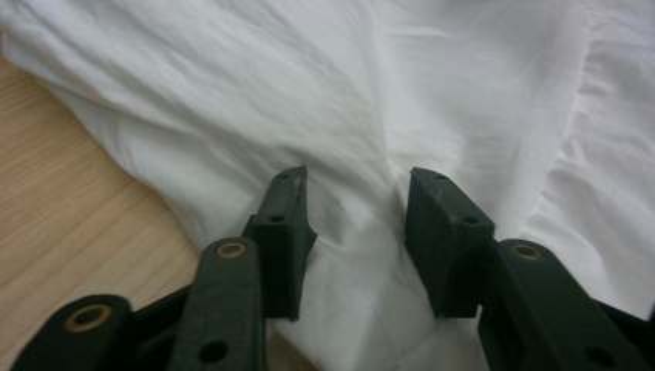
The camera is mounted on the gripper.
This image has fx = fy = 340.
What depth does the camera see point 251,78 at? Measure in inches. The depth is 5.0 inches.
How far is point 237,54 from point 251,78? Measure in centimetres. They're about 1.2 centimetres apart.
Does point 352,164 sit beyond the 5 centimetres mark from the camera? Yep
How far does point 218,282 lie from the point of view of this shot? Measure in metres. I'd estimate 0.061 metres.
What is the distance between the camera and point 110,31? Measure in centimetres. Depth: 12.2 centimetres.
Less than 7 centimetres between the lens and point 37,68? Nope
